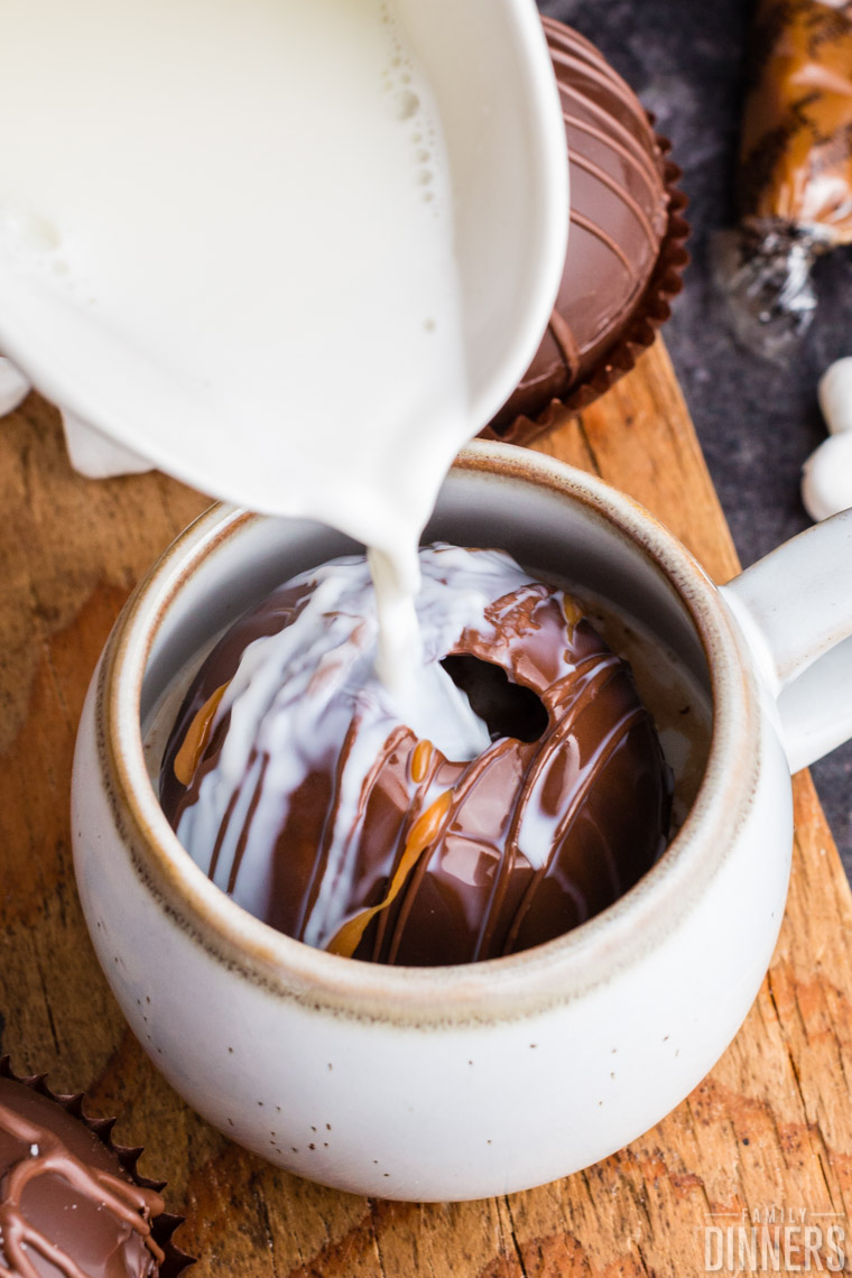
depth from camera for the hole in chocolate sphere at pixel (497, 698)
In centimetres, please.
25.6 centimetres
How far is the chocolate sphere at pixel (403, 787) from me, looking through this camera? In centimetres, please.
23.4 centimetres
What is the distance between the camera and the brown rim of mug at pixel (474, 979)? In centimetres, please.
20.5 centimetres
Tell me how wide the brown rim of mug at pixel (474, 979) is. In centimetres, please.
7.1 centimetres
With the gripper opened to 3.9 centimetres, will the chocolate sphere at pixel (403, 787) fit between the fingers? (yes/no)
No
